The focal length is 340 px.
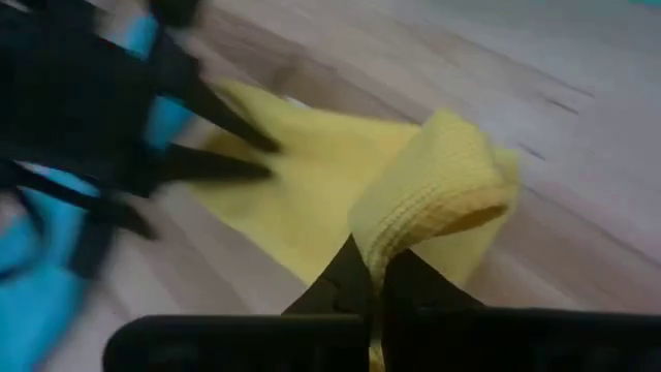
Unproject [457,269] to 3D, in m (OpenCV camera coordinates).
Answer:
(0.065, 0.042, 0.174)

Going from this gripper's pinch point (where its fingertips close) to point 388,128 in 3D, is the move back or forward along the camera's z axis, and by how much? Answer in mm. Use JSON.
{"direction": "forward", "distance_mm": 87}

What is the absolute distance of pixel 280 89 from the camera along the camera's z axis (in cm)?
24.2

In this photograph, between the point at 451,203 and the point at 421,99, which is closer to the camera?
the point at 451,203

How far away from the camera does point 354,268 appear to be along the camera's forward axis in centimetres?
7.8

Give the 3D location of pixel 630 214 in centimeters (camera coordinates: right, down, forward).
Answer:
(13.5, 1.2, 15.0)

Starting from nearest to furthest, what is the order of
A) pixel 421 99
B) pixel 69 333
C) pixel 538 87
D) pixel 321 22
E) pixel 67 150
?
pixel 67 150, pixel 538 87, pixel 421 99, pixel 321 22, pixel 69 333

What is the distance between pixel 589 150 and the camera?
159mm

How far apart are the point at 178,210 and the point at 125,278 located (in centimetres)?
8.4

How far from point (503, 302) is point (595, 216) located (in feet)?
0.193

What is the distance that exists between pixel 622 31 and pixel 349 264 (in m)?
0.181

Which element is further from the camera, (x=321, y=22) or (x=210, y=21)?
(x=210, y=21)

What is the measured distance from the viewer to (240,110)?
0.744 feet

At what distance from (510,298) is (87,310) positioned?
0.352 meters

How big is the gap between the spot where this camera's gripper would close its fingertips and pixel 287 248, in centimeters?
11.3

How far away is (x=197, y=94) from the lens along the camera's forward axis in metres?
0.183

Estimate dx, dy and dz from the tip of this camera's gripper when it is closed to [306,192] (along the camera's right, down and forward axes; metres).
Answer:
(-0.027, -0.015, 0.101)

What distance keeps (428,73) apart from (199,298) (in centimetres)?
22.4

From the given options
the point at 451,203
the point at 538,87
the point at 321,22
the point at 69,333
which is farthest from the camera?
the point at 69,333

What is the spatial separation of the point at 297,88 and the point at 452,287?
0.642 feet

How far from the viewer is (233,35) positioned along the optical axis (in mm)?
268

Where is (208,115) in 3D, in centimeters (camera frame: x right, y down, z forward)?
(-7.1, -4.2, 19.3)

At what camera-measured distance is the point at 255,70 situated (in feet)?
0.833

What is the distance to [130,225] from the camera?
29.5cm

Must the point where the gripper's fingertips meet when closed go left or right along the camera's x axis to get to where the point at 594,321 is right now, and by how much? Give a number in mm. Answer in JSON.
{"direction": "right", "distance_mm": 17}

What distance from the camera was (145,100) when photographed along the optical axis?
16.4 cm

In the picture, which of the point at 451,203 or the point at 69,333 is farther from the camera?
the point at 69,333
